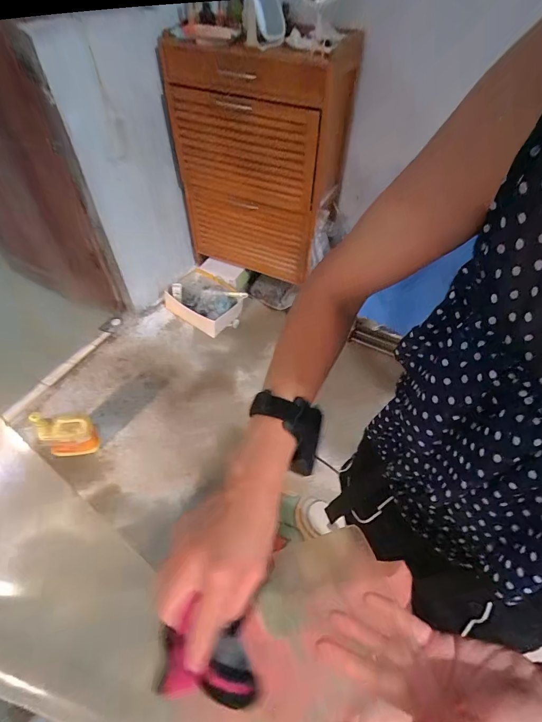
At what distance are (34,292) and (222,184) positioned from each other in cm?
85.1

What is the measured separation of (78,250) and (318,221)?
3.154 feet

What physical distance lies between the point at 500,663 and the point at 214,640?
0.216m

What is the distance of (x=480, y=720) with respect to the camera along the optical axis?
22.0 cm

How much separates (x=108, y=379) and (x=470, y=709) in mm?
1404

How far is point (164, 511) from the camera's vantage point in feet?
3.654

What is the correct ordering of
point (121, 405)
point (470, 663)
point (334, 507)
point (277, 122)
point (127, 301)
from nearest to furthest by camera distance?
1. point (470, 663)
2. point (334, 507)
3. point (277, 122)
4. point (121, 405)
5. point (127, 301)

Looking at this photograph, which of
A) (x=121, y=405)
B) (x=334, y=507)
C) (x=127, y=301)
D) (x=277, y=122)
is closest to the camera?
(x=334, y=507)

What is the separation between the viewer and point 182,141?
123.3cm

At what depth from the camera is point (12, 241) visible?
123.6cm

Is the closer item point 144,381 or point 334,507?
point 334,507

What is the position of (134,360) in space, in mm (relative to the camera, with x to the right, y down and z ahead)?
(-577, -1, 1451)

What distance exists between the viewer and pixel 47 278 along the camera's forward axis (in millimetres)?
1376

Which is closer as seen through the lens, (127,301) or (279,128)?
(279,128)

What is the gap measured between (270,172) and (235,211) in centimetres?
30.0

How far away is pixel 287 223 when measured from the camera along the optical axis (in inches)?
53.96

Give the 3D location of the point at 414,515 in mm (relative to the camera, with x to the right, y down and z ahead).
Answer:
(172, 186, 410)

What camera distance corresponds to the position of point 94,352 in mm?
1426

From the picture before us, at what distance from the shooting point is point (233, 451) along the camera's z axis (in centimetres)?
126.9

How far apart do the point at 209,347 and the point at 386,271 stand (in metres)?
1.279

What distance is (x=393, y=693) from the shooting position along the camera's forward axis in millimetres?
252

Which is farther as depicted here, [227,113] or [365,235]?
[227,113]

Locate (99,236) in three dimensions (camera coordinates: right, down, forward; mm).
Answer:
(-687, -498, 1371)
